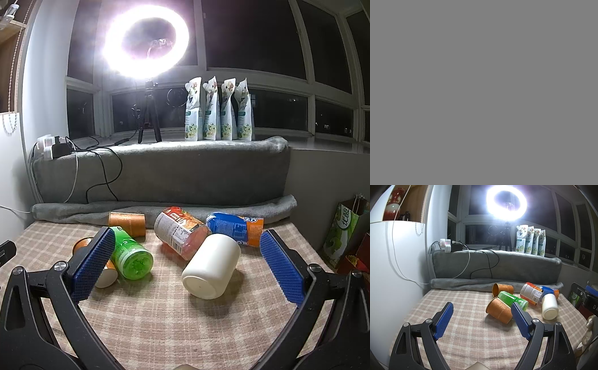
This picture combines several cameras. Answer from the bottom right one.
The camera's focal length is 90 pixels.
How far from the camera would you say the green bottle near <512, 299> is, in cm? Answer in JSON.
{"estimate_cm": 28.9}
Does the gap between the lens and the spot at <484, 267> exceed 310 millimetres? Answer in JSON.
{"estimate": true}
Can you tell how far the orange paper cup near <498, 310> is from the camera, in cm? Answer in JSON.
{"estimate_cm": 24.8}
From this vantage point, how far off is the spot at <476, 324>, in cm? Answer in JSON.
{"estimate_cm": 25.0}
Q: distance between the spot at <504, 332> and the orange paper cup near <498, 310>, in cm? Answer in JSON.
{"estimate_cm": 7.2}
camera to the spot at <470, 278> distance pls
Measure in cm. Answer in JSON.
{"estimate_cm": 46.9}
